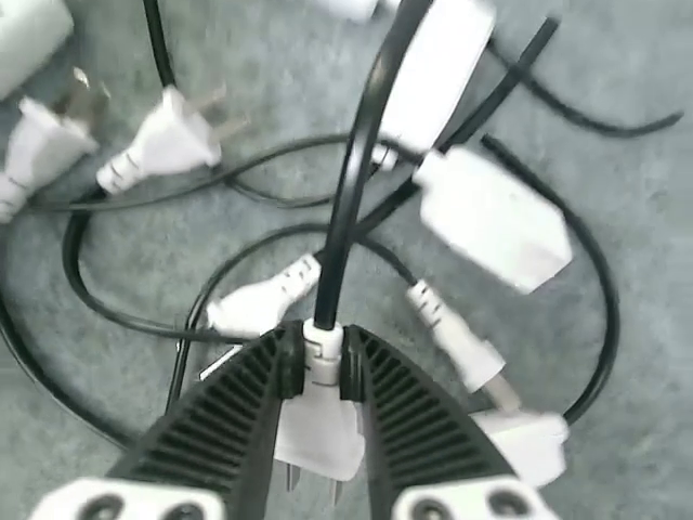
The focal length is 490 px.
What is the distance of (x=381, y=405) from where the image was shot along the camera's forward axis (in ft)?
0.31

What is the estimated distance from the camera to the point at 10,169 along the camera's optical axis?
14.8 cm

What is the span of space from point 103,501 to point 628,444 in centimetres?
18.9

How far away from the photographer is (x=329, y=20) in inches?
6.93

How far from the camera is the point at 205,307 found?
0.17 m

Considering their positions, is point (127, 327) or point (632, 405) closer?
point (127, 327)

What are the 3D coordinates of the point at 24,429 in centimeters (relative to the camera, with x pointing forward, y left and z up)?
(15.8, 10.8, -5.5)

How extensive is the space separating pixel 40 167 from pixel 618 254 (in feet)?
0.67

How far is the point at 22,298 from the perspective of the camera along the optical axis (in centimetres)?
15.6

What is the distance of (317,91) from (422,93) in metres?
0.04

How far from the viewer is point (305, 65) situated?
6.86 inches

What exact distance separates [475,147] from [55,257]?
0.15 meters

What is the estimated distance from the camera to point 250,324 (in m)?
0.16

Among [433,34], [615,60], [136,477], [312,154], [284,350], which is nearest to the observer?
[136,477]

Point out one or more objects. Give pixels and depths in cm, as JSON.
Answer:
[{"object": "two-prong plug", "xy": [319, 434], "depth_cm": 13.0}]

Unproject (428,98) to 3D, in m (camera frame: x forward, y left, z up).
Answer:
(0.153, -0.022, 0.051)

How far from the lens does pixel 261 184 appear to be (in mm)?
171

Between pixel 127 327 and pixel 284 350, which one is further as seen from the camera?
pixel 127 327
